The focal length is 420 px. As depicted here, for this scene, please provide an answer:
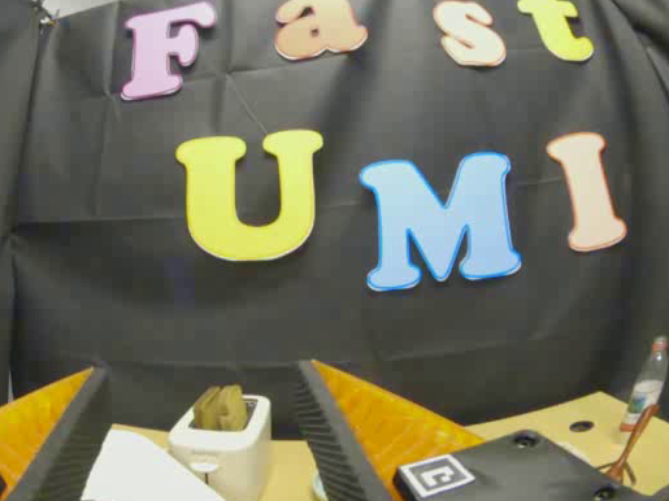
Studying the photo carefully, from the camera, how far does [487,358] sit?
2.854ft

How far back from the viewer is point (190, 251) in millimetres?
922

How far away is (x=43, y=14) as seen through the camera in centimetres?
104.8

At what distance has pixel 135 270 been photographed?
922 mm

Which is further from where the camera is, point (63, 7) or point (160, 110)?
point (63, 7)

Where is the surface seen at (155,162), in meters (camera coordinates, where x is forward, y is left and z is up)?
(0.958, 0.450, 0.251)

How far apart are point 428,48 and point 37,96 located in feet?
4.073

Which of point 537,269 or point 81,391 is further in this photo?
point 537,269

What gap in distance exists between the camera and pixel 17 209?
0.961 metres

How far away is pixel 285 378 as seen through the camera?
0.897 m

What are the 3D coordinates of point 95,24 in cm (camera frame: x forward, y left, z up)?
(104.8, 77.5, 89.0)

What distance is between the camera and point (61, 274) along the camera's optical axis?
926mm

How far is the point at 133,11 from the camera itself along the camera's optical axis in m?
1.044

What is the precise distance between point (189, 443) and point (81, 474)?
52.8 centimetres

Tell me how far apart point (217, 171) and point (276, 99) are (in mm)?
257

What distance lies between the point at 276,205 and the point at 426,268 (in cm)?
37.5
